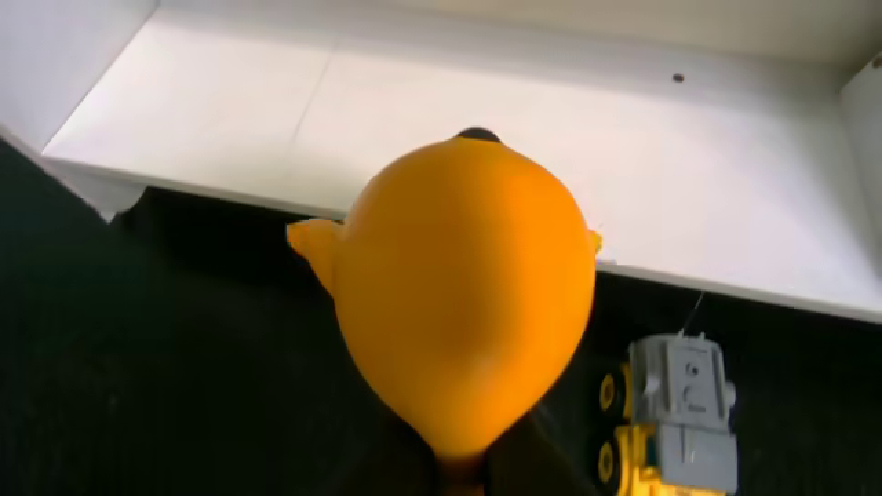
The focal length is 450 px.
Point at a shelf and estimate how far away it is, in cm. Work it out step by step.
Position in the image: (412, 124)
Opposite edges: (114, 62), (861, 200)
Size in the image = √((861 - 114)² + (200 - 62)²) = 760 px
Physical size ≈ 51.9 cm
Distance from the camera = focal length × physical size / size in the image = 450 × 51.9 / 760 = 30.7 cm
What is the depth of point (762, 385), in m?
0.306
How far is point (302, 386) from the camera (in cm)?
31.0
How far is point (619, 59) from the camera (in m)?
0.327
